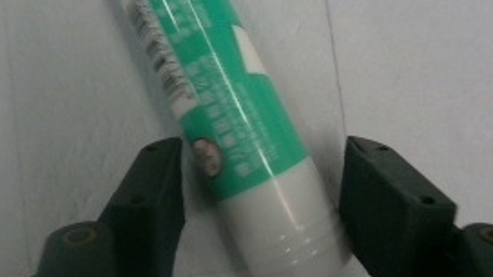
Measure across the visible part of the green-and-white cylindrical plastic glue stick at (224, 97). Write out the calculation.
Actual size: about 2.1 cm
Edges: (181, 120), (266, 77)
Apparent size = sqrt((266 - 181)^2 + (120 - 77)^2) = 95 px
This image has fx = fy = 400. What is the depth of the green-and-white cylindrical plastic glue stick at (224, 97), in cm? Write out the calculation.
Depth = focal length * actual size / apparent size = 400 * 2.1 / 95 = 8.8 cm
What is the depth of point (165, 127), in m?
0.110
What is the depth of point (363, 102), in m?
0.113
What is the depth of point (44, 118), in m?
0.109
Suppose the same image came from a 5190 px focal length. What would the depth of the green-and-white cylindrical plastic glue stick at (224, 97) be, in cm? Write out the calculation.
Depth = focal length * actual size / apparent size = 5190 * 2.1 / 95 = 114.7 cm
